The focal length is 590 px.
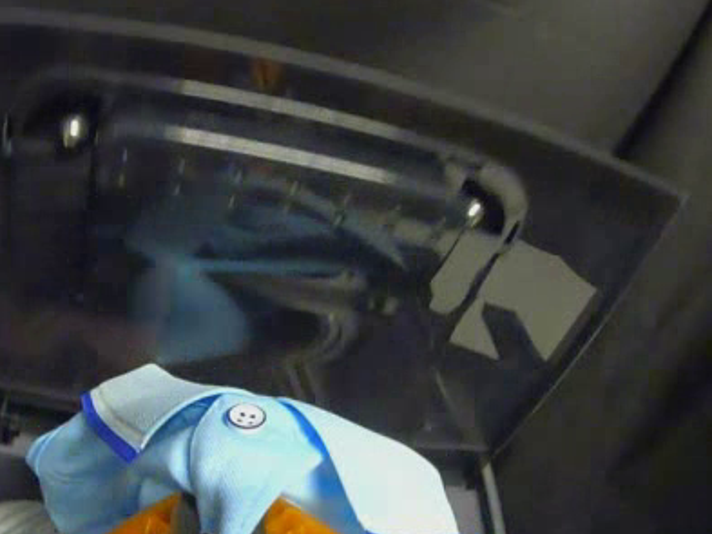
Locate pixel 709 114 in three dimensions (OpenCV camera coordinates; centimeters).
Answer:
(49.8, -22.8, 68.5)

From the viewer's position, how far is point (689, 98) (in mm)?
710

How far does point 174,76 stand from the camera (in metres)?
0.182

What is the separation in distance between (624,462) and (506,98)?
59.0cm

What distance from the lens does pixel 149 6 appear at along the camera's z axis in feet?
1.817

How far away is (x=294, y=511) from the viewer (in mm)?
126

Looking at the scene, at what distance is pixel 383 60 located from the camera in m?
0.663

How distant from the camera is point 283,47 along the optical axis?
626 millimetres

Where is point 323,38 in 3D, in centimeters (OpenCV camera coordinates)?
(-2.7, -29.6, 62.9)

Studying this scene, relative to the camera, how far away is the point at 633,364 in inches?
30.51

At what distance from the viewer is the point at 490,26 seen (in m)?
0.653

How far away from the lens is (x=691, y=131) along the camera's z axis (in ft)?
2.336

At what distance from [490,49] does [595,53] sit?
0.525 ft

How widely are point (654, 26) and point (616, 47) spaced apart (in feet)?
0.254

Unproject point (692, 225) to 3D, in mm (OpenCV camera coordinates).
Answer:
(465, -61, 715)
